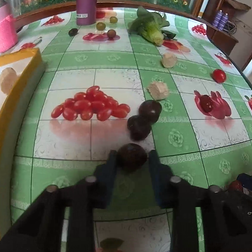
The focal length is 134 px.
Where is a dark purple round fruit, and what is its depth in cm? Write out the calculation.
Position in the image: (132, 162)
Endpoints: (120, 167), (141, 146)
Apparent size = √((141 - 120)² + (167 - 146)²) = 30 px
Real size ≈ 2.7 cm
Distance = focal length × real size / apparent size = 134 × 2.7 / 30 = 12.1 cm
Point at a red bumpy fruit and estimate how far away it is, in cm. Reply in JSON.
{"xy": [206, 103], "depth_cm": 17.9}
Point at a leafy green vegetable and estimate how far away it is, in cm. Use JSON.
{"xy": [149, 28], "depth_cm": 25.5}
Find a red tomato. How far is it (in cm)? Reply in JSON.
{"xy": [219, 76], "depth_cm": 22.4}
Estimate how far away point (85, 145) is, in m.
0.13
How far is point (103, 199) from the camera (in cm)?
6.5
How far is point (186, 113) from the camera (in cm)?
17.4
